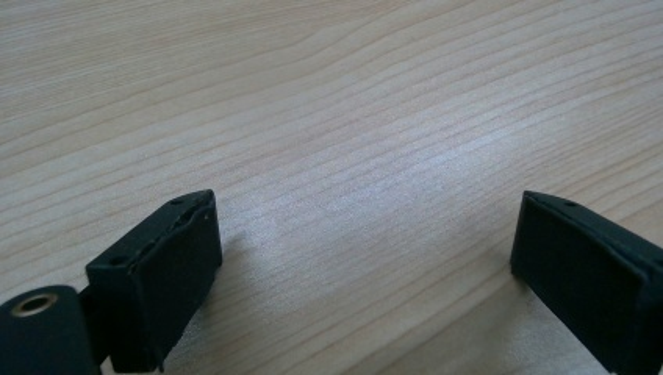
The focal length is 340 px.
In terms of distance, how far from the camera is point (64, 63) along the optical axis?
139 millimetres

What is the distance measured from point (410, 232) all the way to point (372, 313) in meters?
0.027

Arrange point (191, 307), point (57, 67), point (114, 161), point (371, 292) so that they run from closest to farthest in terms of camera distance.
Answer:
point (191, 307)
point (371, 292)
point (114, 161)
point (57, 67)

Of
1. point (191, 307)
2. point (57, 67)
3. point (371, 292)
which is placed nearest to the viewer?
point (191, 307)

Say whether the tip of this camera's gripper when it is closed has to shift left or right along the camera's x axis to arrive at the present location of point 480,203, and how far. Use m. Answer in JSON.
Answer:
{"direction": "right", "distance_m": 0.038}

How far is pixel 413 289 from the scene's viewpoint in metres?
0.096

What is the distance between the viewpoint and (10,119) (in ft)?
0.412

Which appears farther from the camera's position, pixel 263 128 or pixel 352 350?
pixel 263 128

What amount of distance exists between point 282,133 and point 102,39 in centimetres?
9.6

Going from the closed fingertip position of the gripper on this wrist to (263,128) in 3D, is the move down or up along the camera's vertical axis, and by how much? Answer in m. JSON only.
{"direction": "up", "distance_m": 0.029}

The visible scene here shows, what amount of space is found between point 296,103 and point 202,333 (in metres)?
0.083

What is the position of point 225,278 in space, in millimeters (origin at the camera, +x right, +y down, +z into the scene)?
(-31, 26, 98)

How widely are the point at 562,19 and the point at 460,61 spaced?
0.185 feet

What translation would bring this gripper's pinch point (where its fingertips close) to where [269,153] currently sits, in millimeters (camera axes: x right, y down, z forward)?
(-31, -19, 5)

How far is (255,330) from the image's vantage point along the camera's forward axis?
0.092 meters

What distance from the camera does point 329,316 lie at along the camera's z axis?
0.093m

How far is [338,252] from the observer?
0.333ft

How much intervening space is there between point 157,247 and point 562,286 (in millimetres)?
82

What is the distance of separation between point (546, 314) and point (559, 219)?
3.8 cm

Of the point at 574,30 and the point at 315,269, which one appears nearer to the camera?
the point at 315,269

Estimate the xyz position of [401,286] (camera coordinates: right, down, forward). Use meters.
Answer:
(0.020, 0.028, 0.097)

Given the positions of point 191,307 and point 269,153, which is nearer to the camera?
point 191,307

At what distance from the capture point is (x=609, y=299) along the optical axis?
6.0 centimetres

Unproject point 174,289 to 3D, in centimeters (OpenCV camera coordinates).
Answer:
(-3.2, 2.1, 6.9)

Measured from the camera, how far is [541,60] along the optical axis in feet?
0.454

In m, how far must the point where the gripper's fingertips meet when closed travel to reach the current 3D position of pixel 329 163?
0.019

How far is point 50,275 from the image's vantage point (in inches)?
3.90
